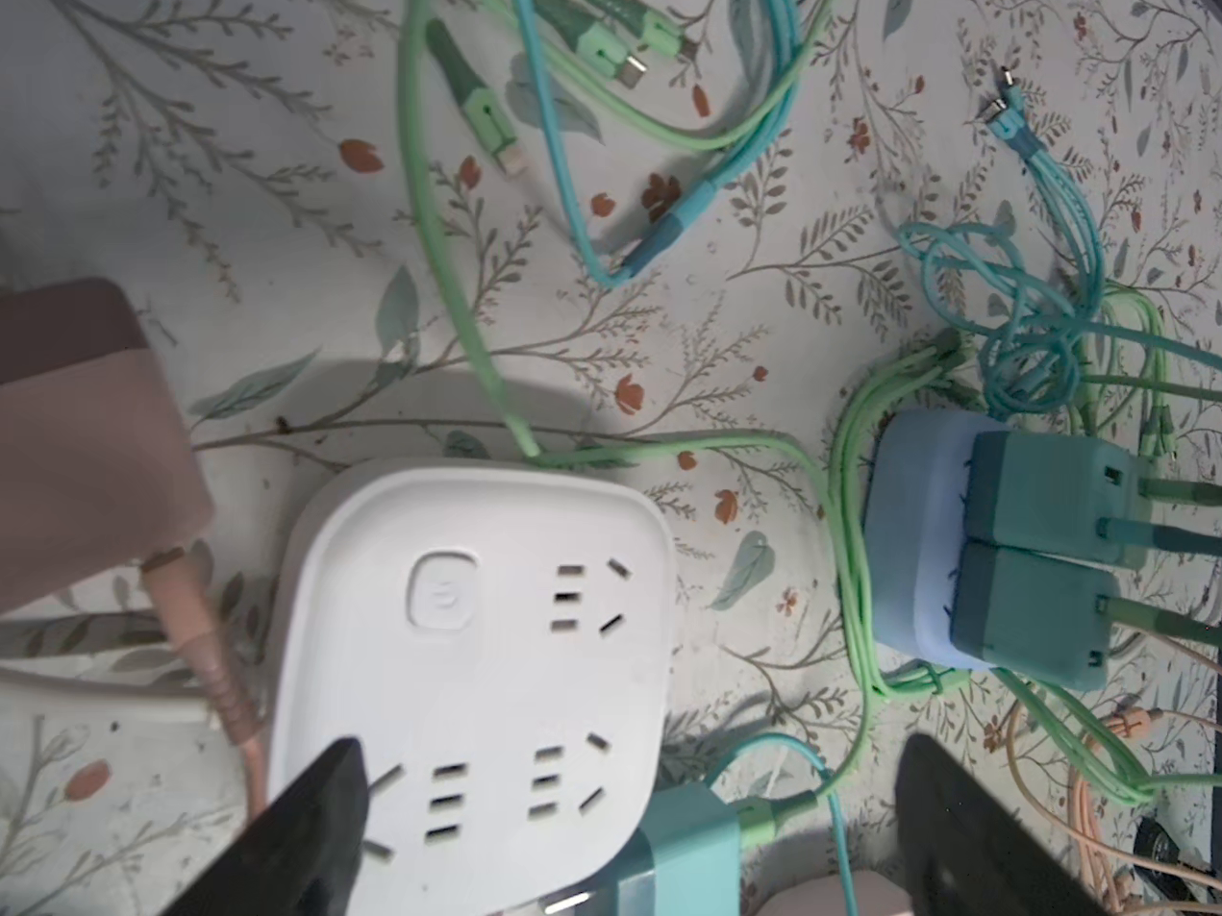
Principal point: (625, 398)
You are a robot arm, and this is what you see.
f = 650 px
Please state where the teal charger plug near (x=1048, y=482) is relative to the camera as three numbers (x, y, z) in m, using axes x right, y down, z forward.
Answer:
0.154, 0.027, 0.238
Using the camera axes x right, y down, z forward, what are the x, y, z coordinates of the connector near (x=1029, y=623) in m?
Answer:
0.145, 0.074, 0.235
